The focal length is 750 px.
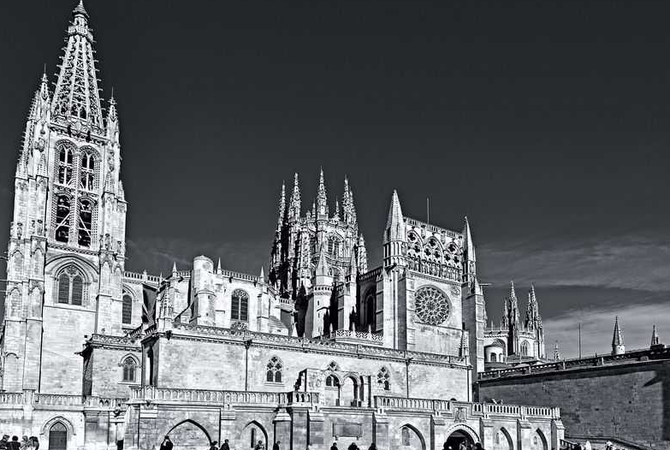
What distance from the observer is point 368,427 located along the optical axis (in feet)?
131

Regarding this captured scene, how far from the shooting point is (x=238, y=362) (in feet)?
150

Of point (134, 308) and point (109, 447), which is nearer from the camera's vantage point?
point (109, 447)

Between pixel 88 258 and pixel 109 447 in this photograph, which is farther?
pixel 88 258

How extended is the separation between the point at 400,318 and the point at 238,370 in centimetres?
2000

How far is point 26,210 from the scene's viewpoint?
63476mm

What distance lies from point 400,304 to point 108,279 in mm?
24499

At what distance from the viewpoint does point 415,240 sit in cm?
6688

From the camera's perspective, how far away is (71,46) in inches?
3016

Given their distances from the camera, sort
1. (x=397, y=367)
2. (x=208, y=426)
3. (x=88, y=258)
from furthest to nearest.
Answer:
1. (x=88, y=258)
2. (x=397, y=367)
3. (x=208, y=426)

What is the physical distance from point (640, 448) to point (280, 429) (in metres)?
22.6

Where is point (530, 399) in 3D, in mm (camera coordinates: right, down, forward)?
(14298, 12712, 54229)

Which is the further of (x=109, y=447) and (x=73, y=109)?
(x=73, y=109)

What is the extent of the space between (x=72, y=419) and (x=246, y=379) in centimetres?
1026

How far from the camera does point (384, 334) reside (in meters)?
61.8

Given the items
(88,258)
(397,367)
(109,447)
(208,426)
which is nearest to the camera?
(208,426)

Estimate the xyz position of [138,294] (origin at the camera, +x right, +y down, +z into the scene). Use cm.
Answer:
(-1789, 636, 6874)

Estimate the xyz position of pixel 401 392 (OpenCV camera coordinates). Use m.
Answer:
(4.80, 12.04, 53.71)

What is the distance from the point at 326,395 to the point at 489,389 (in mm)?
15917

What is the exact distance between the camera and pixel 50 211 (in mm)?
64746

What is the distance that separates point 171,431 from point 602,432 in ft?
91.6

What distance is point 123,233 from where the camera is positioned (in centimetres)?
6713

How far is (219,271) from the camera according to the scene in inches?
2698
